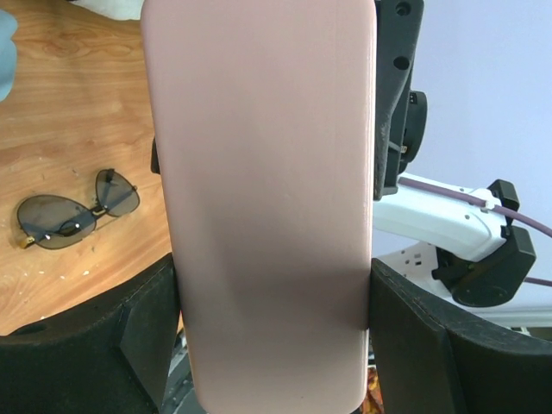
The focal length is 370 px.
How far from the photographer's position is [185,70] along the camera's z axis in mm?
107

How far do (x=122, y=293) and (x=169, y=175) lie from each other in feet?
0.12

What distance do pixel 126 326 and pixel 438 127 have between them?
0.75 metres

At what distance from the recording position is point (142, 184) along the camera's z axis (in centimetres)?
47.2

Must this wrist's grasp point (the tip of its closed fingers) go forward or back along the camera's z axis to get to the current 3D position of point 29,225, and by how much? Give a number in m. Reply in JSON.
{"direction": "forward", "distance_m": 0.179}

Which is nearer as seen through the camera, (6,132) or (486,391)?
(486,391)

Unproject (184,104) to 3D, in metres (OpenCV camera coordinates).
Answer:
(-0.027, -0.030, 0.109)

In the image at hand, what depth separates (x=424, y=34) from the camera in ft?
2.21

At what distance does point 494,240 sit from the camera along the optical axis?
13.84 inches

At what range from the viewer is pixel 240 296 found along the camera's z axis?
0.415 ft

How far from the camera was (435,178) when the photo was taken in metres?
0.76

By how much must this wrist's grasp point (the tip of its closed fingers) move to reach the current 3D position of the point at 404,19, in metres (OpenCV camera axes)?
(0.063, -0.113, 0.035)

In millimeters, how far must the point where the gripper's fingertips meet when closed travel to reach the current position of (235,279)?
29

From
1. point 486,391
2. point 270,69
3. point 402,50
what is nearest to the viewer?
point 486,391

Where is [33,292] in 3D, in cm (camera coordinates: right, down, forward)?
(-21.5, 7.6, 32.7)

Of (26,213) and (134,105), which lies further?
(134,105)

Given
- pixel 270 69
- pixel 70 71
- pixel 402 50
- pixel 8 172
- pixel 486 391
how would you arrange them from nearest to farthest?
pixel 486 391 < pixel 270 69 < pixel 402 50 < pixel 8 172 < pixel 70 71

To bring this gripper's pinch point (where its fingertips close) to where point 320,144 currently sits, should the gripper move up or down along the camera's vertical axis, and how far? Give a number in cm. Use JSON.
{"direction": "up", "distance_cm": 3.9}

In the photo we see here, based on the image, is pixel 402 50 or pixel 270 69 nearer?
pixel 270 69

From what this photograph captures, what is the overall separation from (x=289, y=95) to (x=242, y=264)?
0.06 meters

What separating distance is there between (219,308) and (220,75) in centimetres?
7.6

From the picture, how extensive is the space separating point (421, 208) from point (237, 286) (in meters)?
0.27

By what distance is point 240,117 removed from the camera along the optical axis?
11.0cm

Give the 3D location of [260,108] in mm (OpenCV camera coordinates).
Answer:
(-4, -29, 109)

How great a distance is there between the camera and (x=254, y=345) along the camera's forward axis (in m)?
0.13

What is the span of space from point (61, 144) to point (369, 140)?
0.36 m

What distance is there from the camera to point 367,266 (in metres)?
0.12
